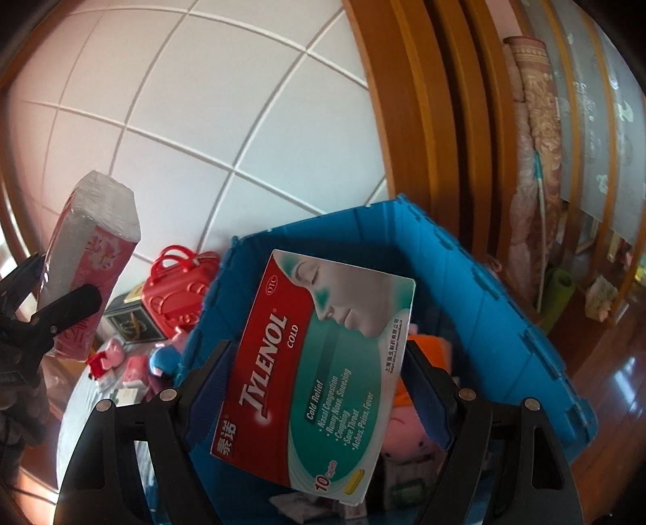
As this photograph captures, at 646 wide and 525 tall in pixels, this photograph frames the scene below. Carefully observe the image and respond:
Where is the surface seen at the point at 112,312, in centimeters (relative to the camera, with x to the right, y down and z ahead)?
(-78.7, 14.4, 69.7)

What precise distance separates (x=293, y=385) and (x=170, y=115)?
31.29 inches

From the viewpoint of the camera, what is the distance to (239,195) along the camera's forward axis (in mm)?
698

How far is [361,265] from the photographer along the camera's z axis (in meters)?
0.598

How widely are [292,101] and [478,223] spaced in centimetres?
68.3

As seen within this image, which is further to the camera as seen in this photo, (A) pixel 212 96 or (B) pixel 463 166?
(B) pixel 463 166

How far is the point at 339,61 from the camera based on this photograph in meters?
0.513

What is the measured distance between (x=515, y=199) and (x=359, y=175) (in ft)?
1.868

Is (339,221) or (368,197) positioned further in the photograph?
(368,197)

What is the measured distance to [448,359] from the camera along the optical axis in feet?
0.994

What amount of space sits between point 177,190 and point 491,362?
856 millimetres

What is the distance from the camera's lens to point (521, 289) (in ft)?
2.738

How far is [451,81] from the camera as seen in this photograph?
448 millimetres

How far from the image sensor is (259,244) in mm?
566

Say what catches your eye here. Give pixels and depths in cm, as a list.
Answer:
- white tiled wall [202,121]: 55.7 cm
- Tylenol Cold box [315,372]: 9.2 cm
- red toy handbag [178,291]: 64.0 cm
- open blue crate [485,291]: 24.9 cm
- dark box [129,319]: 71.2 cm

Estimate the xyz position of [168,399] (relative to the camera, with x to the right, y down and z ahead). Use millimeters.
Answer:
(-51, 43, 66)

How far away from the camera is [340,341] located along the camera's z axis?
97 mm

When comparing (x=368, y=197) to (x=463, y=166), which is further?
(x=368, y=197)
